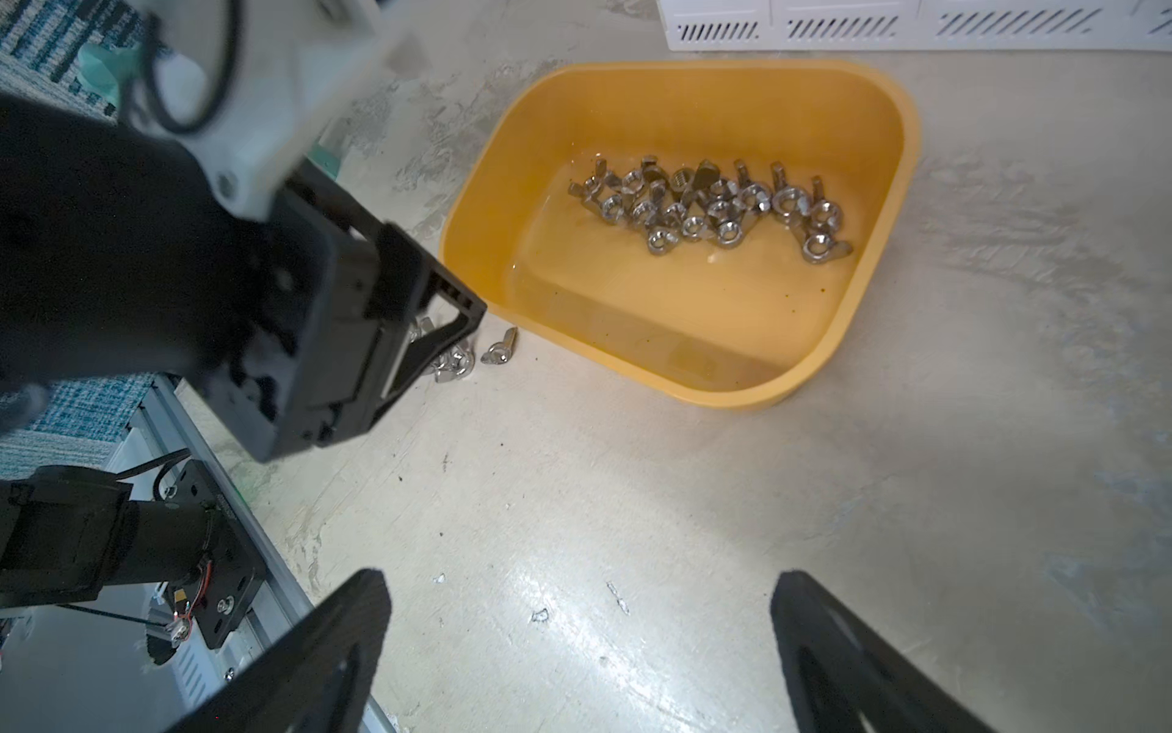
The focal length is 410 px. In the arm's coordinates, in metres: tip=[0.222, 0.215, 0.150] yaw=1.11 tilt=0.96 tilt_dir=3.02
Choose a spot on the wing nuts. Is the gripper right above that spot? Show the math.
Wing nuts: pixel (698, 211)
Spot straight below the gripper: (696, 579)
Error right in the image ≈ 0.025 m
Error up in the image ≈ 0.208 m
Image right, in the arm's axes = (cos(yaw), sin(yaw)) = (cos(1.11), sin(1.11)) = (0.445, 0.896)
Image up, in the arm's axes = (-sin(yaw), cos(yaw)) = (-0.896, 0.445)
Move = error right × image right + error up × image up = 0.025 × (0.445, 0.896) + 0.208 × (-0.896, 0.445) = (-0.175, 0.115) m
New position = tip + move = (0.222, 0.215) + (-0.175, 0.115) = (0.047, 0.330) m
Distance to move = √((-0.175)² + 0.115²) = 0.209 m
Lined up (within 0.02 m)? 0.209 ≥ 0.02, so no
